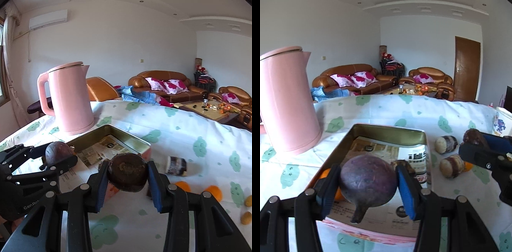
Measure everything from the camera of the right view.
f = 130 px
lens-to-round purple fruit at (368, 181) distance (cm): 8.7
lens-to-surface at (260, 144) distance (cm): 22.6
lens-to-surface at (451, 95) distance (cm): 294.9
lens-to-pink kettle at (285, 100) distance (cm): 19.3
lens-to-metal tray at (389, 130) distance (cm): 26.6
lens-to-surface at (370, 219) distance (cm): 13.5
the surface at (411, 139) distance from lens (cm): 26.6
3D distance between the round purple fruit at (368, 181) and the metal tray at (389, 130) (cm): 18.3
